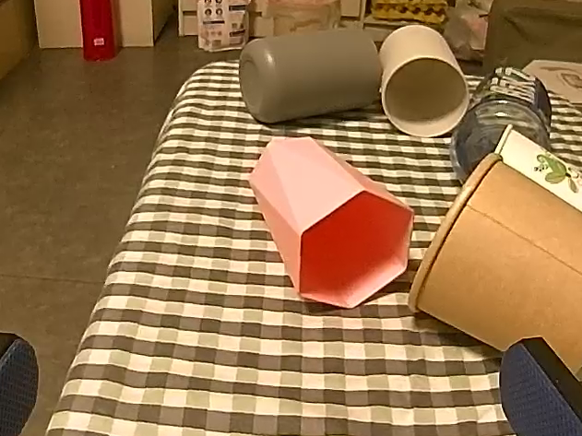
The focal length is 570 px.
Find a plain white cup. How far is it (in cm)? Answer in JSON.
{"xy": [423, 87], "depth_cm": 45.9}
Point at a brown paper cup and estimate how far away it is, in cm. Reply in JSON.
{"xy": [516, 265], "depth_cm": 21.6}
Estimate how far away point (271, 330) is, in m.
0.27
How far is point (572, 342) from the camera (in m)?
0.21
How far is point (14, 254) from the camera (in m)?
1.04
